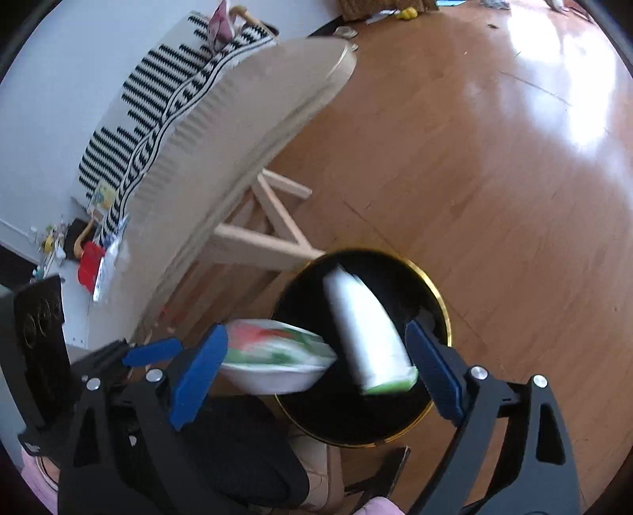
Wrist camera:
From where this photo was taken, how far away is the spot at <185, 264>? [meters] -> 0.200 m
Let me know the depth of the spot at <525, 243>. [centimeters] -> 39.9 cm
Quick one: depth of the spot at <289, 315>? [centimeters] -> 35.7 cm
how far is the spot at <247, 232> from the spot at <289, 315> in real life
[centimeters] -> 14.2 cm
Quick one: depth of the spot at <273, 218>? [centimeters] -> 43.1 cm
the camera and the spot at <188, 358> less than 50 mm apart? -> No
